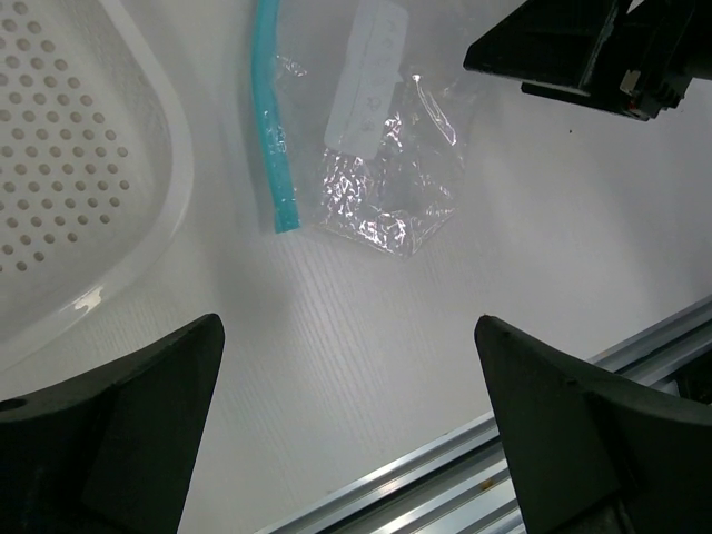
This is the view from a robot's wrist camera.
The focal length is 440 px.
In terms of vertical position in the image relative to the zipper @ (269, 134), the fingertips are further down.
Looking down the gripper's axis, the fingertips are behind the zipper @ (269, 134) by 18.4 cm.
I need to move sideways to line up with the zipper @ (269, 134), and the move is 6.0 cm left.
